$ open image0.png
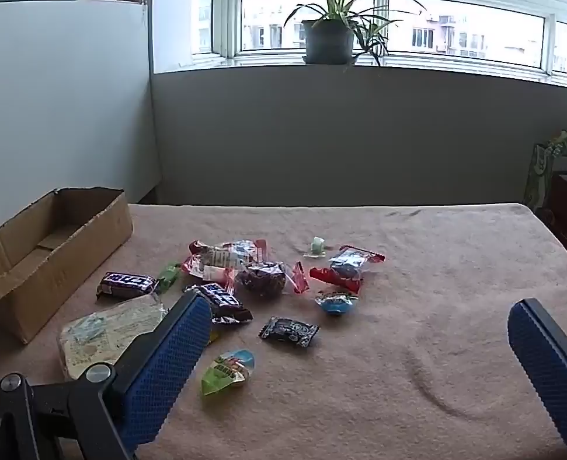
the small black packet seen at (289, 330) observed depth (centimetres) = 31.4
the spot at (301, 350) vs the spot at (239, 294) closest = spot at (301, 350)
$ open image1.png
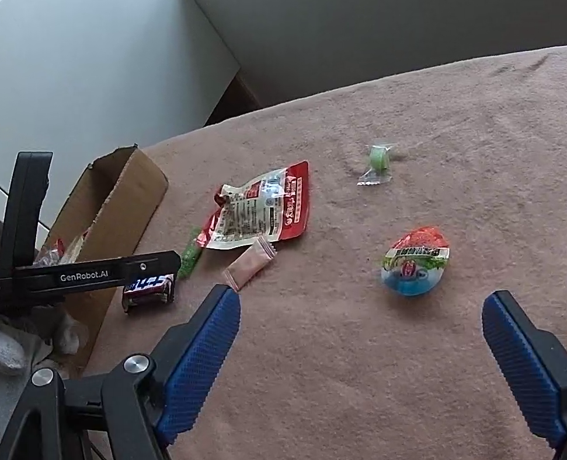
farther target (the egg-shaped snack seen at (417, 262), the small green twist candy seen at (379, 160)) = small green twist candy
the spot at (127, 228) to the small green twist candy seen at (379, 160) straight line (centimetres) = 28.4
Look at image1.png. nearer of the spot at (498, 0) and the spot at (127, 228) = spot at (127, 228)
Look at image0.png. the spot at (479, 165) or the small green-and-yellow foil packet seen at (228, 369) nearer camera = small green-and-yellow foil packet seen at (228, 369)
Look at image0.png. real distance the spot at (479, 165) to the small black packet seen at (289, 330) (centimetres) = 85.3
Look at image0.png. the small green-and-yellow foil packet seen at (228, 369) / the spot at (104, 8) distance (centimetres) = 80.0
